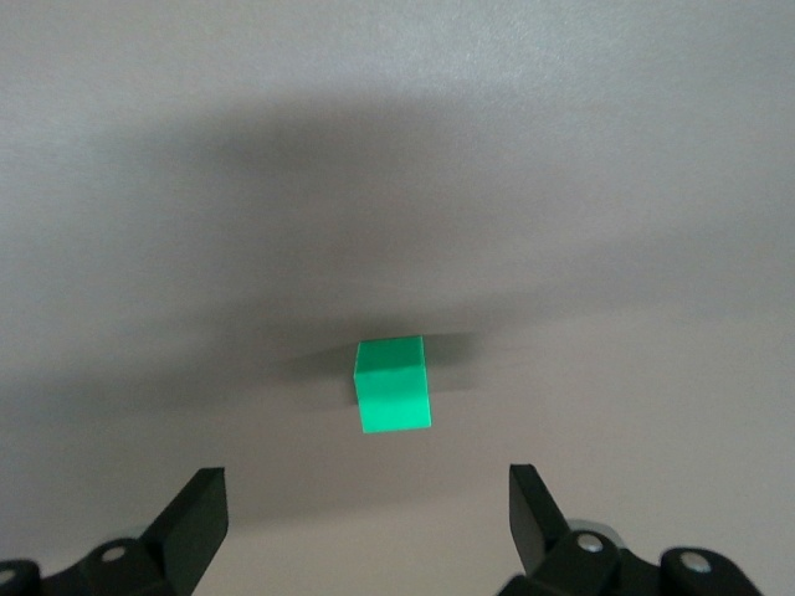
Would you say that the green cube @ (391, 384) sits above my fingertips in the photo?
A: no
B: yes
B
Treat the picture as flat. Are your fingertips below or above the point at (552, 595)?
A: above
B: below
A
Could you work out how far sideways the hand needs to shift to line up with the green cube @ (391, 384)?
right 0.007 m
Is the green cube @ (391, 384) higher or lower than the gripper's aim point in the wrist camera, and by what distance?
up 0.010 m
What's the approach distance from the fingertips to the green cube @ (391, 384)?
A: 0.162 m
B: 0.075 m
B
